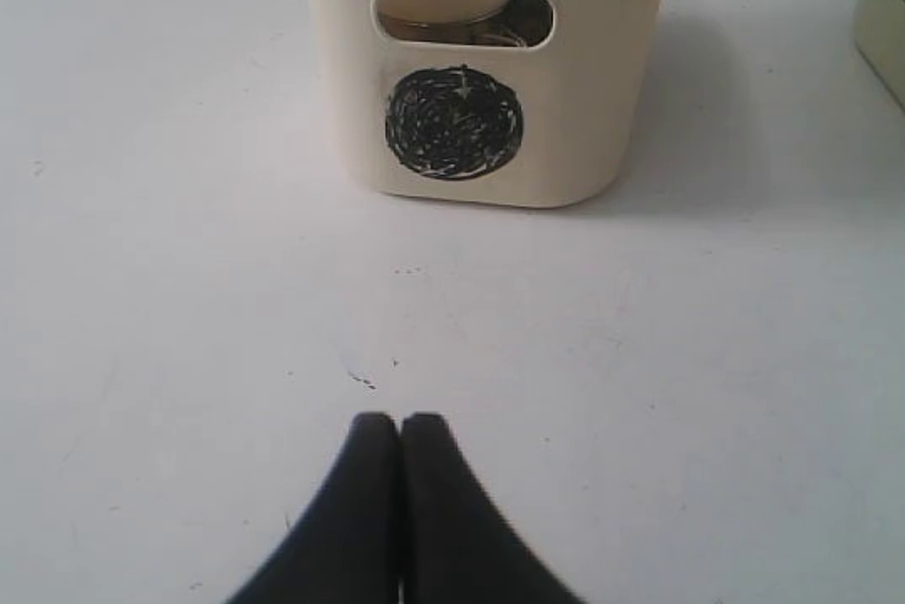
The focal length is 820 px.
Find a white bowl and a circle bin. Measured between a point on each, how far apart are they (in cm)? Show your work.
White bowl: pixel (426, 5), depth ≈ 37.6 cm
Circle bin: pixel (518, 126), depth ≈ 38.5 cm
Offset across the image ≈ 6.9 cm
Depth offset = 38.5 − 37.6 = 0.9 cm
Distance = √(offset across the image² + depth offset²) = √(6.9² + 0.9²) = 7.0 cm
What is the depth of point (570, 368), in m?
0.34
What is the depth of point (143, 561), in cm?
27.6
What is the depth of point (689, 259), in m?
0.39
